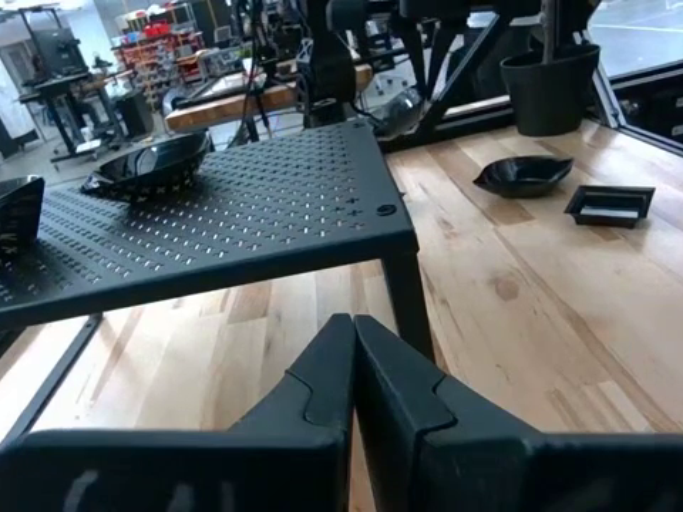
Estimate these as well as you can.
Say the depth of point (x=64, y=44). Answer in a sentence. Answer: It's 330.8 cm away.
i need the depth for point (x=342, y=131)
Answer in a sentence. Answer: I'd say 36.4 cm.
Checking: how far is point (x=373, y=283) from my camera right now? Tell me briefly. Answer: Maybe 42.0 cm.
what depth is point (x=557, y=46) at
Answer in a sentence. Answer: That's 66.1 cm.
